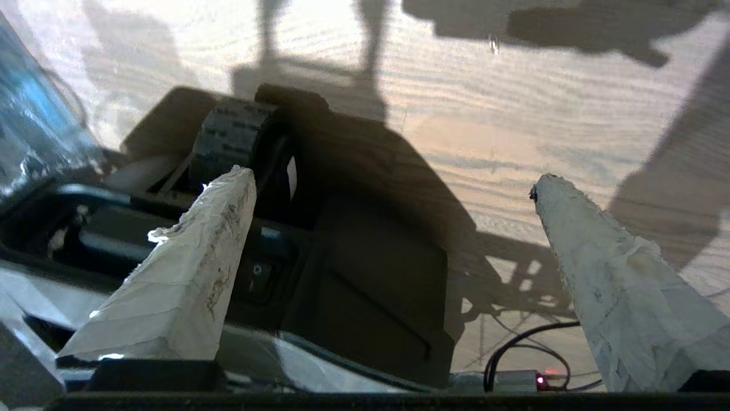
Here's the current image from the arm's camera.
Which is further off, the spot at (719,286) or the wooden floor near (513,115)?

The spot at (719,286)

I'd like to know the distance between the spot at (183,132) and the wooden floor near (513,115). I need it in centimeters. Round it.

Approx. 41 cm

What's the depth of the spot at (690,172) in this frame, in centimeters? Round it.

Approx. 36 cm

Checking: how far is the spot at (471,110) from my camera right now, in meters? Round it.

Approx. 0.37 m

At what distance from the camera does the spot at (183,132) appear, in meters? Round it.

Approx. 0.49 m

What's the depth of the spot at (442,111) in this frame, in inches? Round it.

Approx. 15 in

